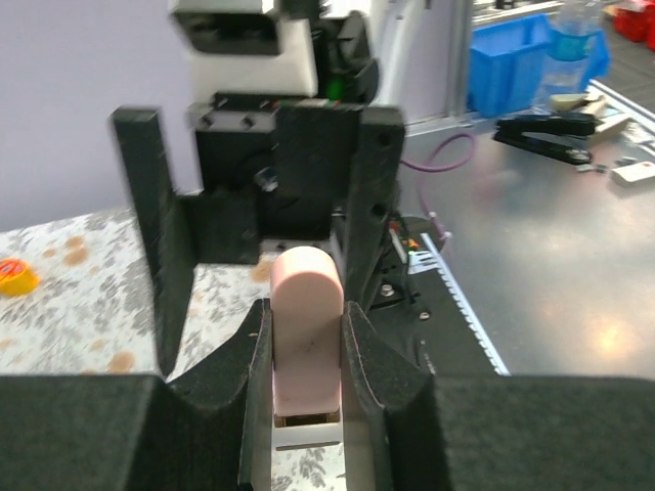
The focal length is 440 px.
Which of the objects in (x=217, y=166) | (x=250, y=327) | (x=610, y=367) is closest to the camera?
(x=250, y=327)

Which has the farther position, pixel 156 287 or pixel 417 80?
pixel 417 80

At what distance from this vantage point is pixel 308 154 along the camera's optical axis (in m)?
0.215

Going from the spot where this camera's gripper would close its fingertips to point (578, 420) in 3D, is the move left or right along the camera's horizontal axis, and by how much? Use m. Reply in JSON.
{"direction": "right", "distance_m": 0.024}

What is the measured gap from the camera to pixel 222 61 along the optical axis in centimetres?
19.8

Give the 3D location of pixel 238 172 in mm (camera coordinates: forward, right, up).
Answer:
(232, -47, 39)

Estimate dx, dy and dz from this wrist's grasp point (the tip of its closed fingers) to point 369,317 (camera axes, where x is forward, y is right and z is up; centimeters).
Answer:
(35.8, 5.4, -6.3)

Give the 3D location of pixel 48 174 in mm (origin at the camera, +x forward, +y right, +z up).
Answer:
(743, -480, 122)

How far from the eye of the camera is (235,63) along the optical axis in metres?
0.199

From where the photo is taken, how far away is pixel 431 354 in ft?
1.508

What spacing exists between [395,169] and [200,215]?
10.8 cm

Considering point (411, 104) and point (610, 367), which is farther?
point (411, 104)

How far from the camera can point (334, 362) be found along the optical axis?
0.449ft

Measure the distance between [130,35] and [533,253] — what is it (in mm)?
640

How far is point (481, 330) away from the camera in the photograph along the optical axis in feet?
1.556

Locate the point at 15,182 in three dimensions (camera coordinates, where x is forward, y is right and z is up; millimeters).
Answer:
(741, -536, 108)

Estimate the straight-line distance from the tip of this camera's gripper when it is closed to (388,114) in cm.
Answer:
9.9

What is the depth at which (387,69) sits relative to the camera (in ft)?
1.513

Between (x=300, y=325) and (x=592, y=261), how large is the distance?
0.512 metres

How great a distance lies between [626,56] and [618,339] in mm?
3027

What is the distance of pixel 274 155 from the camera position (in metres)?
0.216

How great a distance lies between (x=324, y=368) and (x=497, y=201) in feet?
1.836

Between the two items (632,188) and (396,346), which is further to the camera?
(632,188)

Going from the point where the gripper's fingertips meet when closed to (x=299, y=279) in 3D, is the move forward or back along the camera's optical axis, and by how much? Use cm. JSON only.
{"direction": "back", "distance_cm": 2.4}

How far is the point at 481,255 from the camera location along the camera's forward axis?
557mm

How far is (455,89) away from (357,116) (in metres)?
0.657

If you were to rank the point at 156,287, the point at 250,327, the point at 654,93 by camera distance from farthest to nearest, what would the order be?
the point at 654,93 → the point at 156,287 → the point at 250,327
